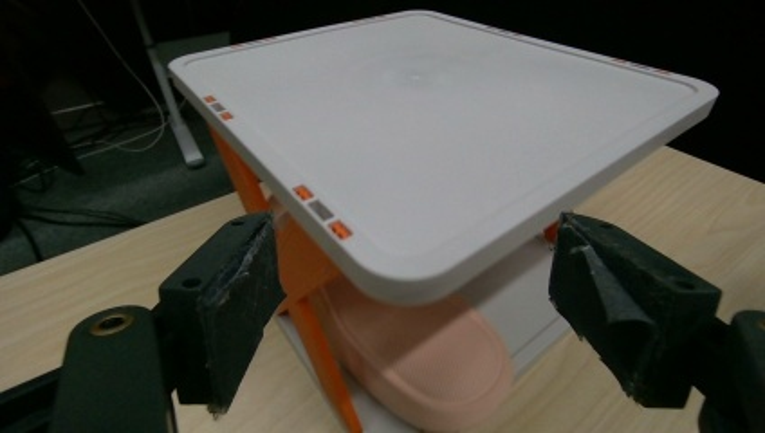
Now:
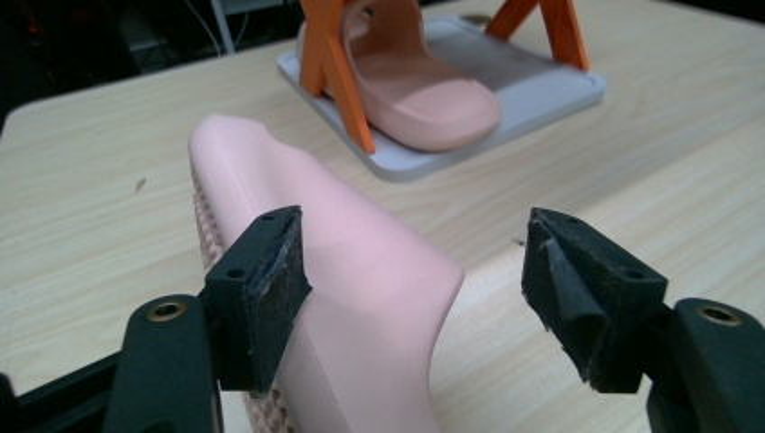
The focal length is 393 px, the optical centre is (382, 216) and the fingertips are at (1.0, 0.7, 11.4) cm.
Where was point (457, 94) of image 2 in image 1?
[462, 356]
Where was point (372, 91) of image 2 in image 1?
[356, 343]
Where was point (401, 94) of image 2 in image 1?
[393, 353]
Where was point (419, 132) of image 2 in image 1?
[418, 414]
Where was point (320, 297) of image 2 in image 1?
out of view
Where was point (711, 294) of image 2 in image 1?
out of view
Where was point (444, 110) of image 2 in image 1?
[448, 388]
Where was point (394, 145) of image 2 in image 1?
[383, 413]
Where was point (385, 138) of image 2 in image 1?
[371, 399]
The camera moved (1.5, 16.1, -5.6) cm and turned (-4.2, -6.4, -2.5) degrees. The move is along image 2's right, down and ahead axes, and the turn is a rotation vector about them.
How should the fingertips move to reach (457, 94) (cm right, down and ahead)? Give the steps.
In image 1: (462, 356)
Lens distortion: small
Without the rotation = (462, 356) rotated by (4.2, 6.4, 2.5) degrees = (501, 332)
Shift in y = 332 - 94 = 238 px
Pixels from centre = 332 - 216 = 116 px
Depth = (focal length · move down - pixels from centre · move ahead) / shift = (393 · 16.1 - 116 · (-5.6)) / 238 = (6327.3 - (-649.6)) / 238 = 6976.9 / 238 = 29.3 cm
Right of the camera = (x - centre x) · depth / focal length = (457 - 382) · 29.3 / 393 = 5.6 cm
Down from the camera = (y - centre y) · depth / focal length = (94 - 216) · 29.3 / 393 = -9.1 cm
Offset = (right, down, depth) - fingertips = (5.6, -9.1, 29.3) - (1.0, 0.7, 11.4) = (4.6, -9.8, 17.9) cm
Between the fingers? no
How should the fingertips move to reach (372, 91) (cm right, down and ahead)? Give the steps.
In image 1: (356, 343)
Lens distortion: small
Without the rotation = (356, 343) rotated by (4.2, 6.4, 2.5) degrees = (395, 311)
Shift in y = 311 - 91 = 220 px
Pixels from centre = 311 - 216 = 95 px
Depth = (focal length · move down - pixels from centre · move ahead) / shift = (393 · 16.1 - 95 · (-5.6)) / 220 = (6327.3 - (-532)) / 220 = 6859.3 / 220 = 31.2 cm
Right of the camera = (x - centre x) · depth / focal length = (372 - 382) · 31.2 / 393 = -0.8 cm
Down from the camera = (y - centre y) · depth / focal length = (91 - 216) · 31.2 / 393 = -9.9 cm
Offset = (right, down, depth) - fingertips = (-0.8, -9.9, 31.2) - (1.0, 0.7, 11.4) = (-1.8, -10.6, 19.8) cm
Between the fingers? no
